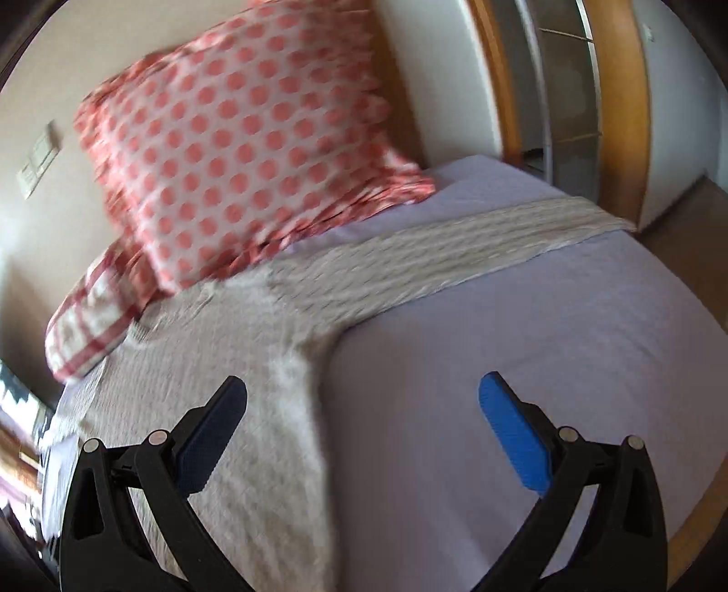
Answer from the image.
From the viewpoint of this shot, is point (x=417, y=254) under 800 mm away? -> Yes.
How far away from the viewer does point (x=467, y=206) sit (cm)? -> Approximately 35.2 cm.
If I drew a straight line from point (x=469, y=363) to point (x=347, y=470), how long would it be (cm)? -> Approximately 11.9 cm.
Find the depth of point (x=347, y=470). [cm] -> Approximately 16.7 cm.
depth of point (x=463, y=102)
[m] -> Approximately 0.442 m.
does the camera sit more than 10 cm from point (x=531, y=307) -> Yes.
